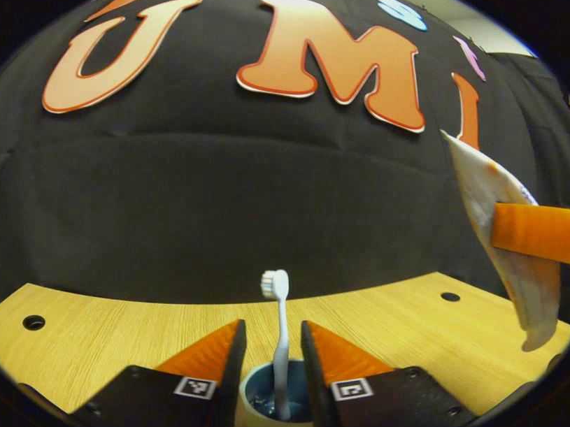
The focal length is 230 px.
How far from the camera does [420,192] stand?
41.7 centimetres

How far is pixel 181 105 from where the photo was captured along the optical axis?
9.58 inches

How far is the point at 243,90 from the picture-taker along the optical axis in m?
0.263

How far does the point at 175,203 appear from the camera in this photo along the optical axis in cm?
27.6

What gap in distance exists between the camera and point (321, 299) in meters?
0.400

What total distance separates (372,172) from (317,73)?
21.3cm

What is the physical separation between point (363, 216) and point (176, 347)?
38.3cm

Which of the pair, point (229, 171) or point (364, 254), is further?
point (364, 254)

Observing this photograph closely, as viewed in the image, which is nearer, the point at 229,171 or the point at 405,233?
the point at 229,171

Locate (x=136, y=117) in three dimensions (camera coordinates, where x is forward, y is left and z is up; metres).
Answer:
(0.226, 0.195, 0.152)

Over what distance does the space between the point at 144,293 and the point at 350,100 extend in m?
0.492

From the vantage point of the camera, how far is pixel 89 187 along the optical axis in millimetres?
226

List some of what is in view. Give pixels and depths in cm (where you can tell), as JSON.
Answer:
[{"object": "white toothpaste tube", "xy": [481, 184]}, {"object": "white toothbrush", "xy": [280, 339]}, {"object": "wooden desktop", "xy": [102, 346], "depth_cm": 17.0}]

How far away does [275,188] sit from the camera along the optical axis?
31.7cm

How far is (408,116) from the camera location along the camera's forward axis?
1.171 ft

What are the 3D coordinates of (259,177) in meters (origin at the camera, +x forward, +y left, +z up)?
(0.305, 0.034, 0.056)

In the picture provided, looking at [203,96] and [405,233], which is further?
[405,233]
